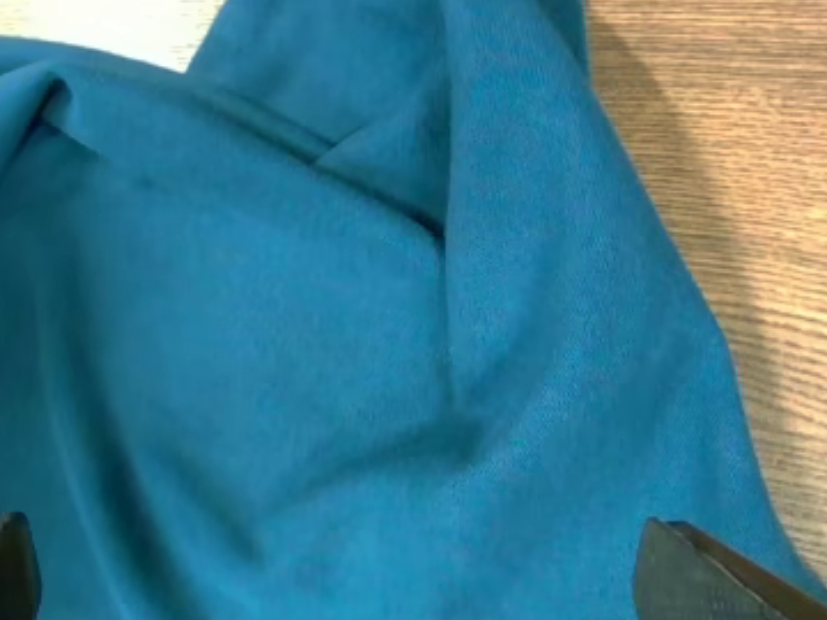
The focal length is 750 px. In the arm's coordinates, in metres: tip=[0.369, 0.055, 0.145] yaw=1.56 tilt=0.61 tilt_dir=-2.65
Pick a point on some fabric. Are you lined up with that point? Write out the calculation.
Fabric: at (256, 313)
Spot straight below the gripper: (496, 442)
Error right in the image ≈ -0.088 m
Error up in the image ≈ 0.040 m
Image right, in the arm's axes = (cos(yaw), sin(yaw)) = (cos(1.56), sin(1.56)) = (0.011, 1.000)
Image up, in the arm's axes = (-sin(yaw), cos(yaw)) = (-1.000, 0.011)
Move = error right × image right + error up × image up = -0.088 × (0.011, 1.000) + 0.040 × (-1.000, 0.011) = (-0.041, -0.088) m
Target = tip + move = (0.369, 0.055) + (-0.041, -0.088) = (0.328, -0.033) m
Length of the move = √((-0.041)² + (-0.088)²) = 0.097 m
Lined up (within 0.02 m)? 0.097 ≥ 0.02, so no
